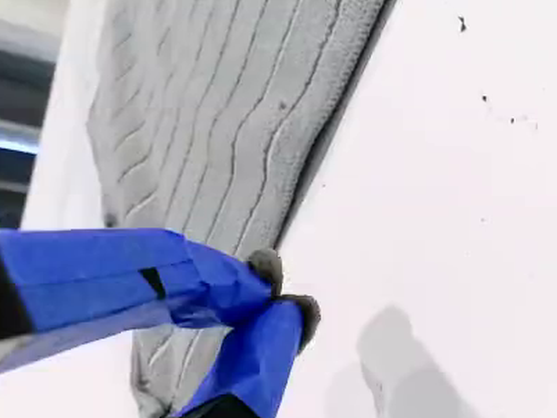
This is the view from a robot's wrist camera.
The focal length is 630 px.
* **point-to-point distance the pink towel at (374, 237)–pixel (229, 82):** can't see any pink towel
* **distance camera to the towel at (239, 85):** 22.4 cm
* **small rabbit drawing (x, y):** small rabbit drawing not found
